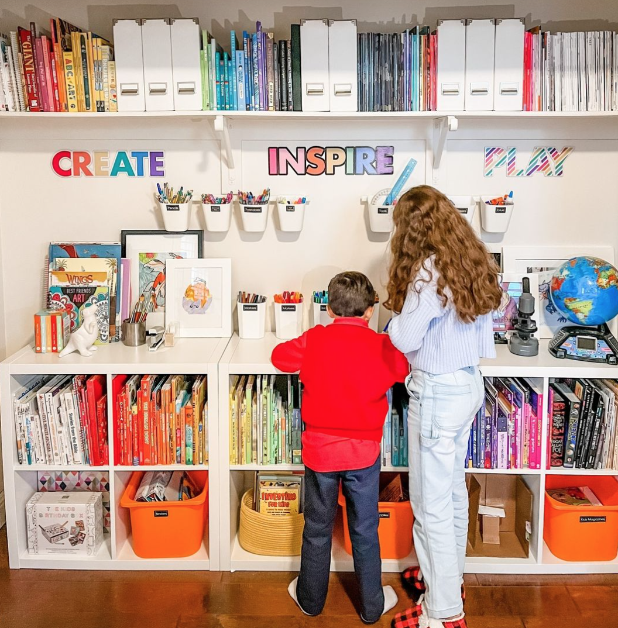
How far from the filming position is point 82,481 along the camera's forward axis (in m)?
2.82

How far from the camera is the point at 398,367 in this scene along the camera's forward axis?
2172 millimetres

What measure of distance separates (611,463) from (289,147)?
1.65m

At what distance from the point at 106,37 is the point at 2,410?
143cm

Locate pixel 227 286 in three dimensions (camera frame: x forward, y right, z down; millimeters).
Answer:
(2754, -318, -107)

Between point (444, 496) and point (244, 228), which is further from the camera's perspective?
point (244, 228)

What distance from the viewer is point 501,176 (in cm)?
273

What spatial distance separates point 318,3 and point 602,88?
107cm

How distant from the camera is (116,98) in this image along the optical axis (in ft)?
8.20

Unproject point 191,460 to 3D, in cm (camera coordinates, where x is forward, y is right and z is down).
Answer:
(249, -42, 52)

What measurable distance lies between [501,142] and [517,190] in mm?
196

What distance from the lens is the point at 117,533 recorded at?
8.31 ft

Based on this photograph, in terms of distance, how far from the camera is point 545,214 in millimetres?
2762

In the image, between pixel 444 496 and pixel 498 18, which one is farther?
pixel 498 18

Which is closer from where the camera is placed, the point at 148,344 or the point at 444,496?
the point at 444,496

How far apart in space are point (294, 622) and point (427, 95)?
6.03ft

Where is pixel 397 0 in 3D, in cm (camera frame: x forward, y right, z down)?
(261, 33, -117)

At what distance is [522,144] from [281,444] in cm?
147

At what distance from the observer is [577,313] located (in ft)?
8.19

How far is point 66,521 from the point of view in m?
2.54

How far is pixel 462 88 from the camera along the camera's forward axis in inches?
96.7
